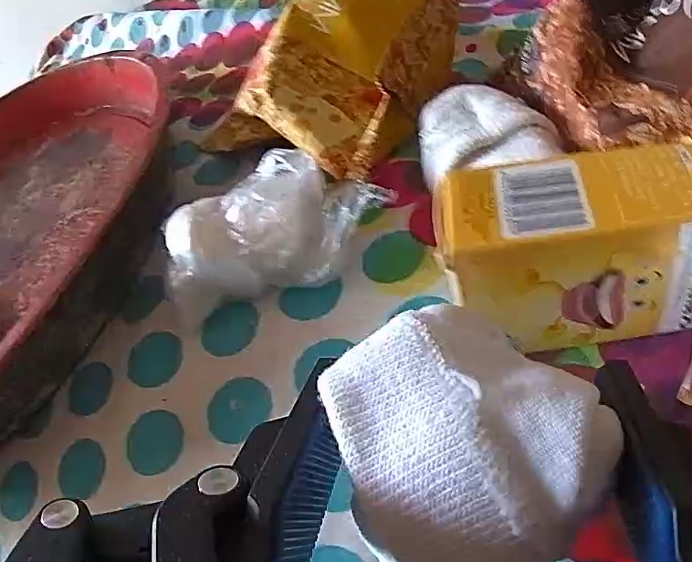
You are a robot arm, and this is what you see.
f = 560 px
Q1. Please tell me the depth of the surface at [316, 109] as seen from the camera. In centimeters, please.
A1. Maybe 21.8 cm.

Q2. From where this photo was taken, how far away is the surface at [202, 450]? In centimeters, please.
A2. Close to 17.3 cm.

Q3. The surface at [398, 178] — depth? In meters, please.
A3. About 0.230 m from the camera.

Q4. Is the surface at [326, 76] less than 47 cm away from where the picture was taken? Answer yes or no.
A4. Yes.

